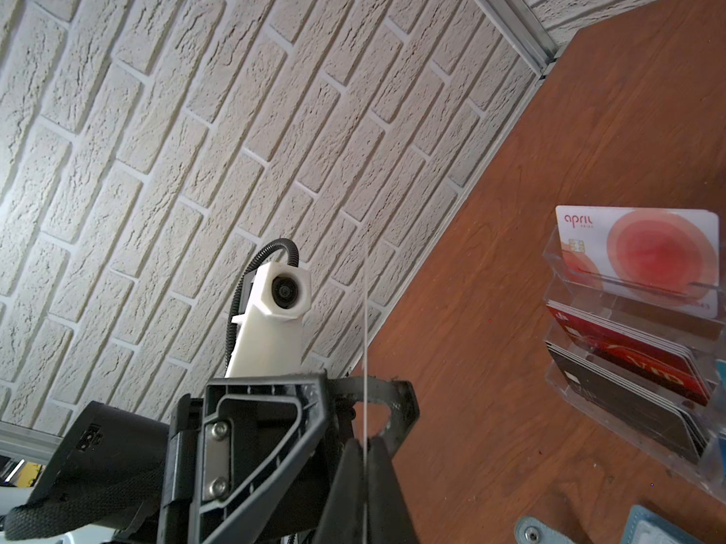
<question>Tell me the distance between the camera and point (10, 289). I need it in cm. Round it. Write numbers in words.</question>
<answer>Fifty centimetres</answer>
<question>How much farther than point (580, 506) is point (408, 94) from the camera (cm)? Round it. Write numbers in words.</question>
<answer>Thirty-one centimetres</answer>
<question>How far is point (261, 174) from me, looking through this camera (cm)? Round it. Write numbers in words.</question>
<answer>Fifty-three centimetres</answer>
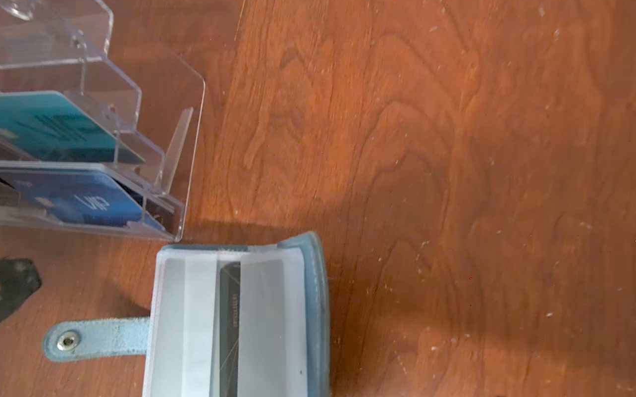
<question>Tell me the distance between the camera and point (557, 349). I need it in cm. Round it. Write numbers in words.</question>
<answer>Fourteen centimetres</answer>
<question>How much farther than point (600, 357) is point (453, 49) from the camera (cm)? Round it. Write numbers in words.</question>
<answer>Five centimetres</answer>
<question>How far is point (361, 370) from me, looking through this camera (cm)? Round it. Write numbers in words.</question>
<answer>Seventeen centimetres</answer>
